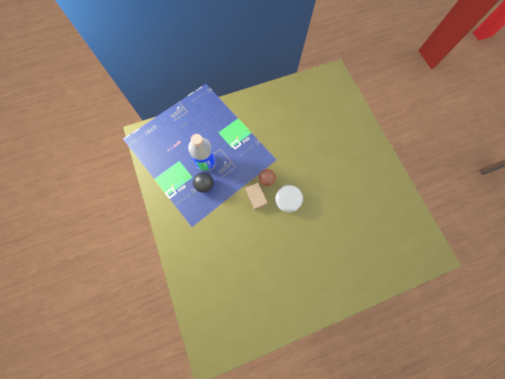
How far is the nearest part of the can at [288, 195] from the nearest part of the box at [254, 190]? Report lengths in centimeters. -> 3.1
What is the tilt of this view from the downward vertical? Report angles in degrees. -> 16
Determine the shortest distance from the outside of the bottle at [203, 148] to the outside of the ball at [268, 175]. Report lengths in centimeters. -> 15.5
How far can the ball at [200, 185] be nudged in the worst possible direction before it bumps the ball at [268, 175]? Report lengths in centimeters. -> 14.6
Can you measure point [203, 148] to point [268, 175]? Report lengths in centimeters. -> 22.0
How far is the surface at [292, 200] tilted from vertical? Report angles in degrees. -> 90
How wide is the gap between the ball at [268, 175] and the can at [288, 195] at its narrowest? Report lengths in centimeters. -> 2.7
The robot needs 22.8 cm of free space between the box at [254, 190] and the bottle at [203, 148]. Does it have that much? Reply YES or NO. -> NO
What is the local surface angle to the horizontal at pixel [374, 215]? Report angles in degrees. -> 0
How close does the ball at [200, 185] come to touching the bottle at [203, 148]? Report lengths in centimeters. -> 1.5
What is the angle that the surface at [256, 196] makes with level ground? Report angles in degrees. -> 0
